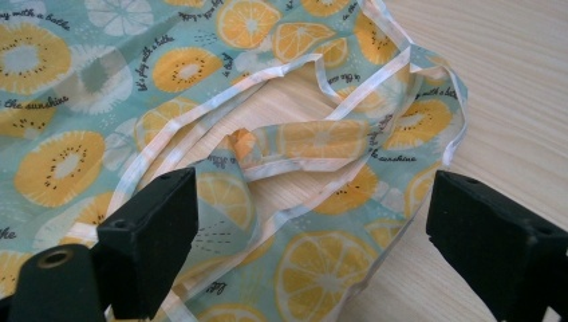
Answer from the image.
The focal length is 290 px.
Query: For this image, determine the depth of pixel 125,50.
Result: 8.1 inches.
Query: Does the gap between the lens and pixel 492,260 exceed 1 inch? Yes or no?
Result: Yes.
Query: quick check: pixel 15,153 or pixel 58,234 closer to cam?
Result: Pixel 58,234.
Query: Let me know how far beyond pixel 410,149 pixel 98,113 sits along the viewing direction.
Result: 1.0 inches.
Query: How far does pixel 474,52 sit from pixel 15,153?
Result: 12.9 inches.
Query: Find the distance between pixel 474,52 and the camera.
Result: 8.9 inches.
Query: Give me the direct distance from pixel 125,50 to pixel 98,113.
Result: 2.0 inches.
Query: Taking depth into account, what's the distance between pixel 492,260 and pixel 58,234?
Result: 7.3 inches.
